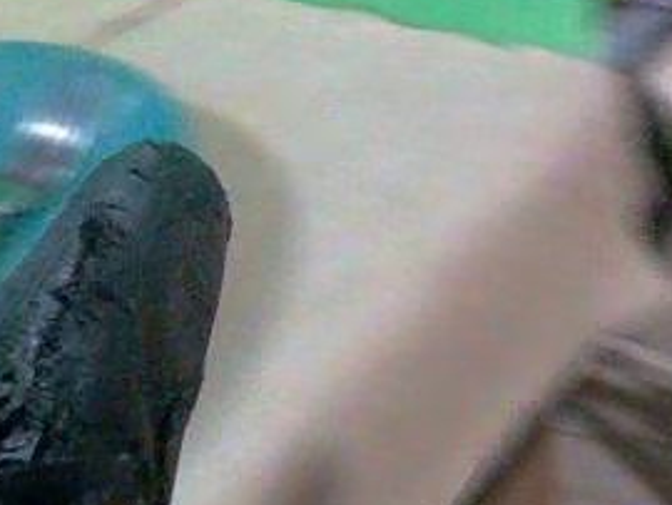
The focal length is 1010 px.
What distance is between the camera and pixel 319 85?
368mm

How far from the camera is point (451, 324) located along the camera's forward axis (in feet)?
0.930

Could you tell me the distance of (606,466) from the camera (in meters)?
1.004

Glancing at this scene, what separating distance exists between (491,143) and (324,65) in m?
0.086

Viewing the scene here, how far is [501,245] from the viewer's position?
0.298m

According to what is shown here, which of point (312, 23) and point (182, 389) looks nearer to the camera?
point (182, 389)

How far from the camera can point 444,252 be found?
287mm

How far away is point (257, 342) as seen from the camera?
271 mm

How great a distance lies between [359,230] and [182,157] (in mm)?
205

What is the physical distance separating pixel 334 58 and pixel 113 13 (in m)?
0.122

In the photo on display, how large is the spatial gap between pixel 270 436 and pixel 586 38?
0.603 ft

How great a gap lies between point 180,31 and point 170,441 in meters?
0.361

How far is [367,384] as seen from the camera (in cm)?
26.2

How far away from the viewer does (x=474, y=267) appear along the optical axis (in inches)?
11.40

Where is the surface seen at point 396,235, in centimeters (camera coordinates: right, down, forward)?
(1.8, -0.5, 29.6)

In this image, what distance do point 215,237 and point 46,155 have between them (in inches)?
9.50

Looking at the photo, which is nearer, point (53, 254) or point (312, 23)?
point (53, 254)

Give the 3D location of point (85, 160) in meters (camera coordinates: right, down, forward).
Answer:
(-0.078, -0.029, 0.319)

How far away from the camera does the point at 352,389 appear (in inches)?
10.22

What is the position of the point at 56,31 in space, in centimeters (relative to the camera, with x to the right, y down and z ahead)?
(-12.3, -9.7, 44.3)
